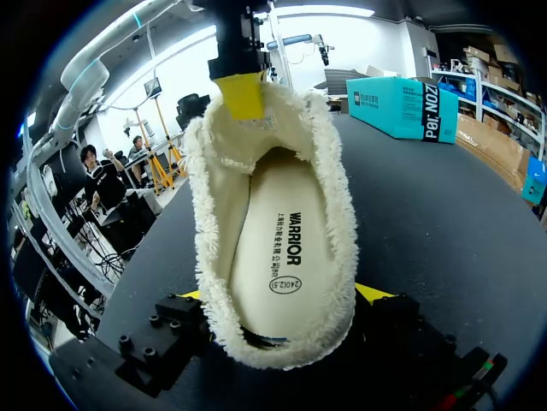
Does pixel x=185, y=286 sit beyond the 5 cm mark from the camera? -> yes
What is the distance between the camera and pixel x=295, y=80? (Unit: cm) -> Approximately 238.4 cm.
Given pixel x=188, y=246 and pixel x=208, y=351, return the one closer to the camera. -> It looks like pixel x=208, y=351 is nearer.
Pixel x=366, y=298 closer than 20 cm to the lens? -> yes
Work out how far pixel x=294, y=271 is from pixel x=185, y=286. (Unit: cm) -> I'd say 9.7 cm.
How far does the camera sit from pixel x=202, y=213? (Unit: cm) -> I'd say 8.7 cm.
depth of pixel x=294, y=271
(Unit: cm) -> About 9.7 cm.
